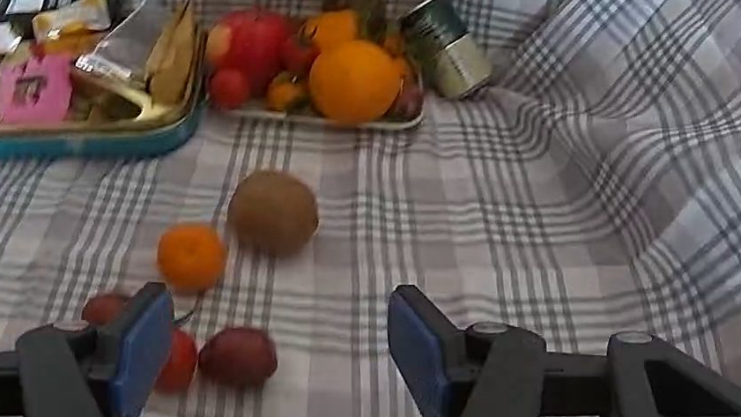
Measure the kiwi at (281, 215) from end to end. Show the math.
Physical size ≈ 5.9 cm
Edges: (232, 199), (317, 227)
Size in pixels = √((317 - 232)² + (227 - 199)²) = 89 px
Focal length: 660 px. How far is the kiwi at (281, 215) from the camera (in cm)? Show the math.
Depth = focal length · physical size / size in pixels = 660 · 5.9 / 89 = 43.8 cm
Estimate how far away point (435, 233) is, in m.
0.456
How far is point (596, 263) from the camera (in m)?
0.418
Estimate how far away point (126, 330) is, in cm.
10.3
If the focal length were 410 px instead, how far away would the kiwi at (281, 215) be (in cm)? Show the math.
Depth = focal length · physical size / size in pixels = 410 · 5.9 / 89 = 27.2 cm
